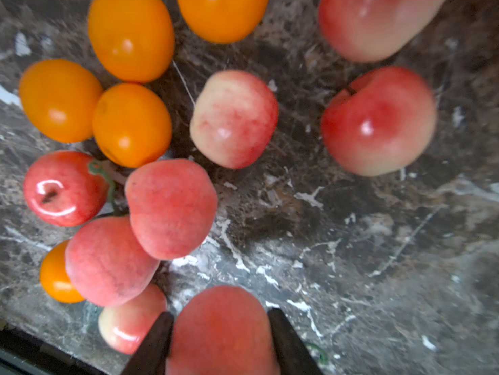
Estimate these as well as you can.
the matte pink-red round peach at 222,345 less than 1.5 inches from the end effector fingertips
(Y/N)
Y

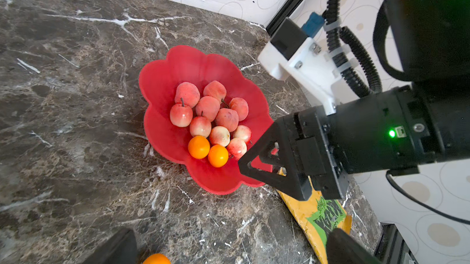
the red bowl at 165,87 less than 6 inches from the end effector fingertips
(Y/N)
N

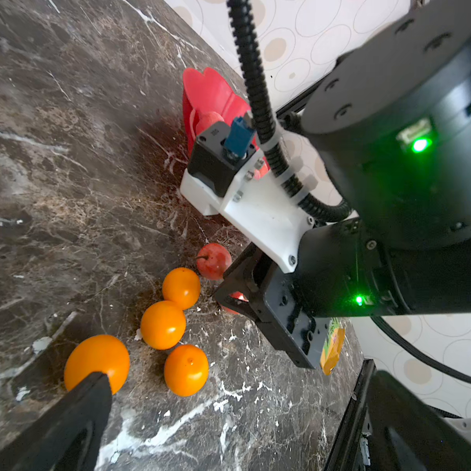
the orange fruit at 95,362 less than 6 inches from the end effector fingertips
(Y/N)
Y

